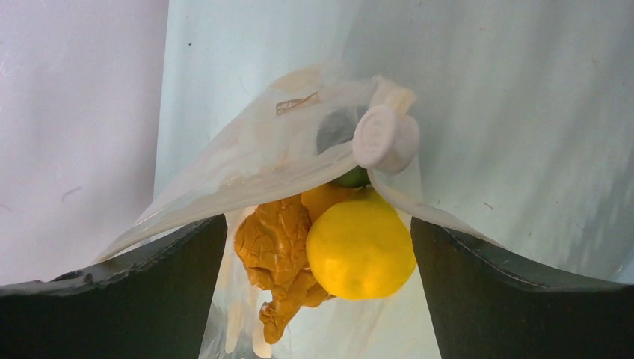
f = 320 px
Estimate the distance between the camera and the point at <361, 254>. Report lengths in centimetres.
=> 20.1 cm from the camera.
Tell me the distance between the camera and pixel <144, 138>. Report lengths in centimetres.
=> About 60.2 cm from the camera.
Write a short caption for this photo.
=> Toy food in a translucent bag
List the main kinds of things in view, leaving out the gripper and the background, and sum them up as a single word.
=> Groceries
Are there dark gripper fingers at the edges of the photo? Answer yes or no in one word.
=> Yes
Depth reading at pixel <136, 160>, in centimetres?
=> Estimated at 59.9 cm.
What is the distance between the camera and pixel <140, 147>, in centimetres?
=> 60.0 cm, roughly.
